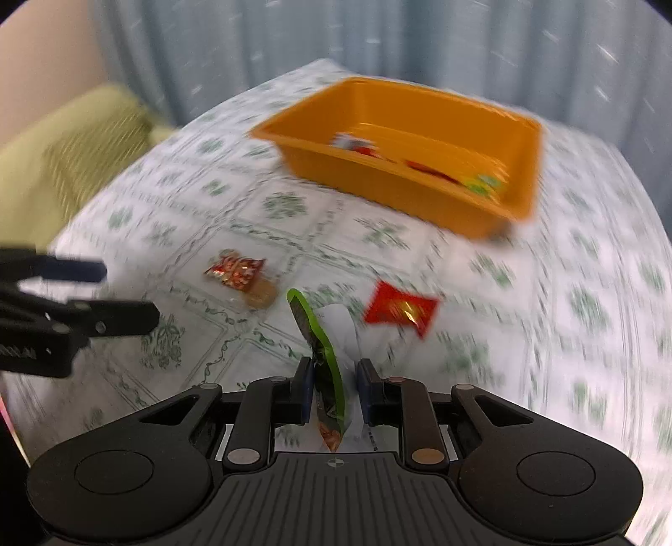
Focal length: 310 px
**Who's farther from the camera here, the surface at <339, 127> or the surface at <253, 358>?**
The surface at <339, 127>.

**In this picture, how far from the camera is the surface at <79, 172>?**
72.4 cm.

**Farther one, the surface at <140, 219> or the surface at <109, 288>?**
The surface at <140, 219>.

